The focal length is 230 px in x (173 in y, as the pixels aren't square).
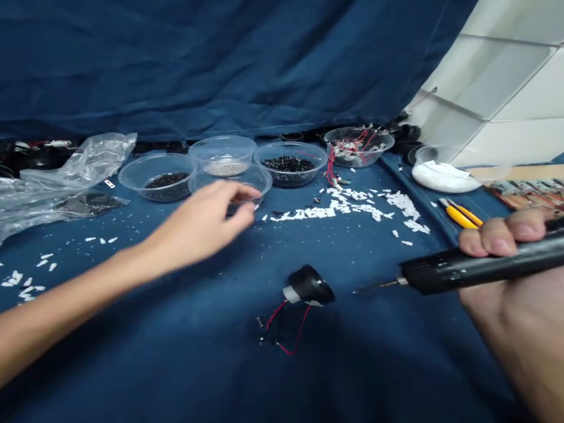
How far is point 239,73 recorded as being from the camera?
402 millimetres

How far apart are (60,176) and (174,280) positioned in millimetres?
358

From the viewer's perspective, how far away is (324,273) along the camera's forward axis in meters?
0.32

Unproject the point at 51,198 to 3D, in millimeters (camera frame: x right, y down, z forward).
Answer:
(-389, -28, 338)

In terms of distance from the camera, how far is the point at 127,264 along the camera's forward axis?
0.572 feet

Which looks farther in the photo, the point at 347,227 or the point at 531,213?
the point at 347,227

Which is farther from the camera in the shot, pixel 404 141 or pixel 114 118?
pixel 404 141

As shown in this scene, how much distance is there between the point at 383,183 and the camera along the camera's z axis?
1.554 feet

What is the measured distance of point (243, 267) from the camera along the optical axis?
0.32m

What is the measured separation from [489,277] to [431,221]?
0.800ft

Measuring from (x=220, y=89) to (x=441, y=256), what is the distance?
0.51 meters

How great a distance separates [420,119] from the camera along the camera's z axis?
55.6cm

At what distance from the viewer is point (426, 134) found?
547mm

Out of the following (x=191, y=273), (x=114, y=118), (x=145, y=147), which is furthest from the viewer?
(x=145, y=147)

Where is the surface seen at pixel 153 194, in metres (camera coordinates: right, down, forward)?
(-0.241, -0.043, 0.397)

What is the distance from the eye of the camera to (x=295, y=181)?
0.43m

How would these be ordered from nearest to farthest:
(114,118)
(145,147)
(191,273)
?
1. (191,273)
2. (114,118)
3. (145,147)

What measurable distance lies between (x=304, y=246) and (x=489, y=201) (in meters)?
0.36

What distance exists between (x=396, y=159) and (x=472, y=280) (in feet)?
1.38

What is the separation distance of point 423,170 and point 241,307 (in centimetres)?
43.4

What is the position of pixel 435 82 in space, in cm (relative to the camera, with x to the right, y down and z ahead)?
(31.6, -35.9, 48.8)

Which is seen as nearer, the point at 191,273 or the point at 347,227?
the point at 191,273

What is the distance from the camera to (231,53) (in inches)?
14.66
